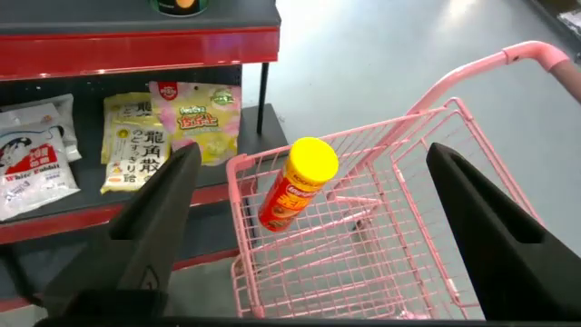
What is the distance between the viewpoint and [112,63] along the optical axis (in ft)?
1.011

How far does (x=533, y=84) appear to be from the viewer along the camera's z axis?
74.11 inches

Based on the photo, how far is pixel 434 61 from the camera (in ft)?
6.053

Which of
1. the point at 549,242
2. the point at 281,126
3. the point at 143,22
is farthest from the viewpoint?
the point at 281,126

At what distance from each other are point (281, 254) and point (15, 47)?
924 millimetres

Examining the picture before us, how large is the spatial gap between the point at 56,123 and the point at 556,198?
6.850 ft

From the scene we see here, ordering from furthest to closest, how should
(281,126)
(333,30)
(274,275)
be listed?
(333,30) > (281,126) > (274,275)

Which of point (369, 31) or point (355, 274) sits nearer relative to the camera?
point (355, 274)

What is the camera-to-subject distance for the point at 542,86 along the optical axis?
1.899m

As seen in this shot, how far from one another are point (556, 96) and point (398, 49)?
1.058 metres

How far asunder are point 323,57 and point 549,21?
1.891 metres

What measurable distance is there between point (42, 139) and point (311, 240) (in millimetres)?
816

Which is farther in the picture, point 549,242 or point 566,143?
point 566,143

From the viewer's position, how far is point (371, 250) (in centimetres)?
115.4

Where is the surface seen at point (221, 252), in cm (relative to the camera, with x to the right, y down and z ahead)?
(-22.2, 28.5, 98.5)

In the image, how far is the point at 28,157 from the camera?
0.601 metres

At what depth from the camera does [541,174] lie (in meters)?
1.578

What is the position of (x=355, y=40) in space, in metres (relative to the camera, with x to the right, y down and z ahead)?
(0.410, -0.774, 1.813)

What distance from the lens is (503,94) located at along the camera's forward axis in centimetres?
179.7

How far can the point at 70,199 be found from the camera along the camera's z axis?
0.615 metres

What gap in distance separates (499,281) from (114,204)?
69.4 cm

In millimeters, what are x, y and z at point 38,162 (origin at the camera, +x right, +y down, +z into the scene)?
(-505, -10, 602)

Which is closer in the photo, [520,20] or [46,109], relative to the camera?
[46,109]
